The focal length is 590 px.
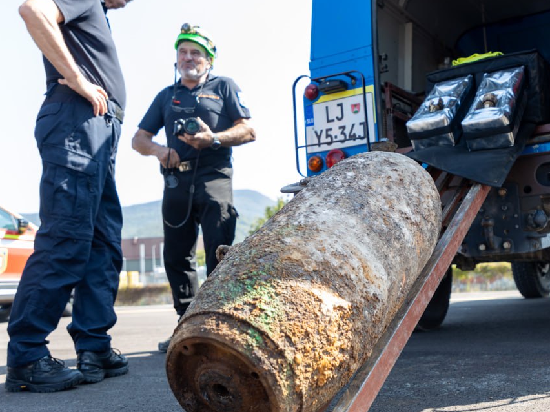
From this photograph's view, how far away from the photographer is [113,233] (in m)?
3.63

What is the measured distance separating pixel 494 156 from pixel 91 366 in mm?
2426

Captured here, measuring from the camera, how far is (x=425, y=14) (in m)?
5.22

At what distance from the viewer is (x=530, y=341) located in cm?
372

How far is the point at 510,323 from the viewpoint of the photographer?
16.0 ft

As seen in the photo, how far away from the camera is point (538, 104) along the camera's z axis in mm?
3379

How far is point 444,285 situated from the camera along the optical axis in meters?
4.58

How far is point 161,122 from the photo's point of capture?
475cm

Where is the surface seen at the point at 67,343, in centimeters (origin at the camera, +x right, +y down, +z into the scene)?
(-186, 125, 558)

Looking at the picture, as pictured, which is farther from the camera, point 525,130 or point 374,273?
point 525,130

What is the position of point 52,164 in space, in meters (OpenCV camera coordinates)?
(-1.11, -0.21, 3.09)

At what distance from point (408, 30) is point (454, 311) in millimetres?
3194

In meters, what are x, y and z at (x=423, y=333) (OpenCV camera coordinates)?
(1.14, 0.99, 4.53)

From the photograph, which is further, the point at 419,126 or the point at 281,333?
the point at 419,126

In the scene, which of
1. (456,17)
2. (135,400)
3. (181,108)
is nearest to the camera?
(135,400)

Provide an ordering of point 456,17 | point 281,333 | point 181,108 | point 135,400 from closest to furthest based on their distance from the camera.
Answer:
point 281,333 → point 135,400 → point 181,108 → point 456,17

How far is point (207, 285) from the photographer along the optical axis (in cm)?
169

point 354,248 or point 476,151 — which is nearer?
point 354,248

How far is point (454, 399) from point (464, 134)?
4.48 ft

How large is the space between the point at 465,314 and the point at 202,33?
151 inches

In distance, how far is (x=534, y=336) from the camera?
12.9 feet

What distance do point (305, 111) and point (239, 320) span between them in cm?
278

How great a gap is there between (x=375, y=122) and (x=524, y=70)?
951 millimetres
